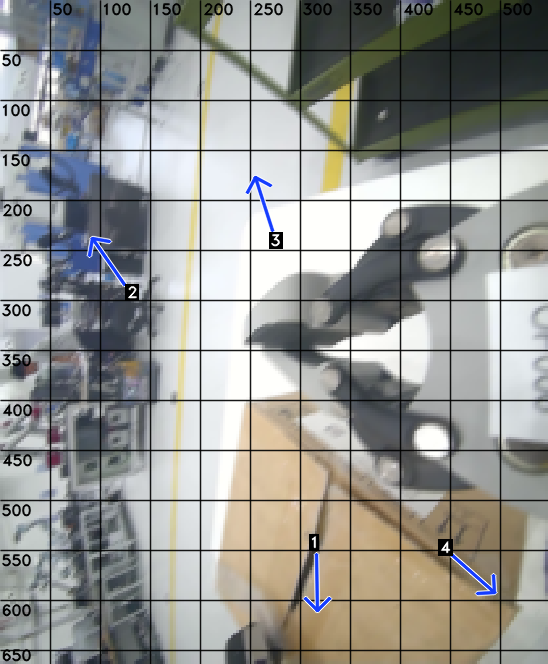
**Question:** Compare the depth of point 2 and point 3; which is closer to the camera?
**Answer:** point 3

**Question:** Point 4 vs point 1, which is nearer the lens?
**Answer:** point 4

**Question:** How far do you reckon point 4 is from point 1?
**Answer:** around 6.1 inches

